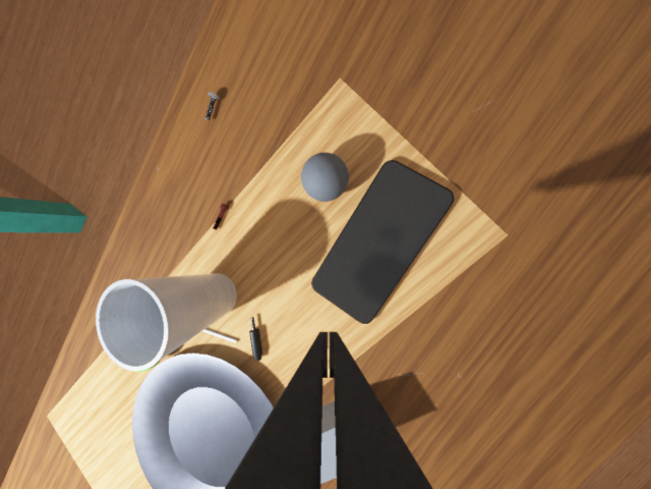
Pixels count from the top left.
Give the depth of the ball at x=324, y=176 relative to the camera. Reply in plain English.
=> Somewhere near 20.1 centimetres.
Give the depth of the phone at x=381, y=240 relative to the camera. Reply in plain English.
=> Somewhere near 22.5 centimetres.
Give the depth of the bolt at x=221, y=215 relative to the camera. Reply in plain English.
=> Somewhere near 26.8 centimetres.
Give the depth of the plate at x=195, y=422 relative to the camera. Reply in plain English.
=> Somewhere near 28.8 centimetres.
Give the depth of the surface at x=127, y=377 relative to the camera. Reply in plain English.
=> Somewhere near 31.7 centimetres.
